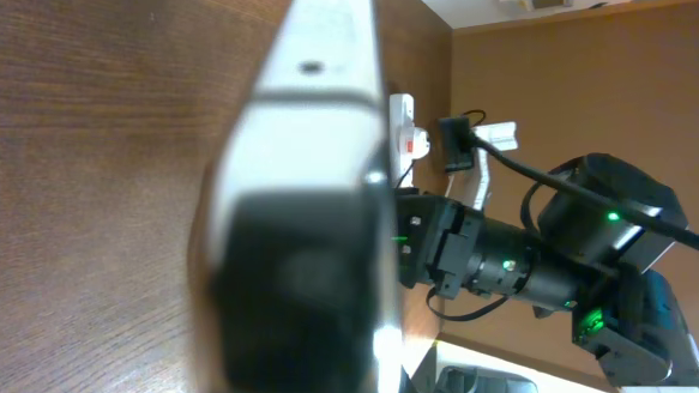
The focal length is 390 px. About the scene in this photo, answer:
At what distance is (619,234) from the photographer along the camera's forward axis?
25.1cm

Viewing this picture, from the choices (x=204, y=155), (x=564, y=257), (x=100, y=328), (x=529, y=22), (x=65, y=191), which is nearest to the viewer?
(x=65, y=191)

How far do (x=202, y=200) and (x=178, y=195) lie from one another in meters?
0.023

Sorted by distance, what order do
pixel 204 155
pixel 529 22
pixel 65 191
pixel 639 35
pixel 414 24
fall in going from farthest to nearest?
pixel 529 22 → pixel 639 35 → pixel 414 24 → pixel 204 155 → pixel 65 191

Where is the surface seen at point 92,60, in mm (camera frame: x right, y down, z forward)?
(-159, -84, 240)

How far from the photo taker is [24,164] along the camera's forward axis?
0.212 m

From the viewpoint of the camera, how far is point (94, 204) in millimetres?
246

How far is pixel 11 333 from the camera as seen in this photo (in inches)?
8.31

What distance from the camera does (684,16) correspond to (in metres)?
0.753

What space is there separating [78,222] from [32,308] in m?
0.053

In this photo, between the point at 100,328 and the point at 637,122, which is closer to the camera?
the point at 100,328

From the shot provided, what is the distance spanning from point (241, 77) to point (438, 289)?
0.249 m

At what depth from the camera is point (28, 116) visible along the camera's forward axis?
21.2cm

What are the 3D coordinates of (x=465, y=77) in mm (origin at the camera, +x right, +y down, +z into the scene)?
(292, -299, 979)

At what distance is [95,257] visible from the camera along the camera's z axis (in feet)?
0.814

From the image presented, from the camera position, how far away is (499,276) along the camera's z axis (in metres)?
0.287

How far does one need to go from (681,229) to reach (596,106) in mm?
705

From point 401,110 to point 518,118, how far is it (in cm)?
42.1

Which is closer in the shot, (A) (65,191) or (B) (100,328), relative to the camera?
(A) (65,191)

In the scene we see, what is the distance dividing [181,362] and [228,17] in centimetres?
29.1

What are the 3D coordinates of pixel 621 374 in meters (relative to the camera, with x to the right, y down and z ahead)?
(0.200, 0.131, 0.281)

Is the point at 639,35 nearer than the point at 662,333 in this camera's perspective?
No

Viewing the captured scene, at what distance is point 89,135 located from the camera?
240 mm
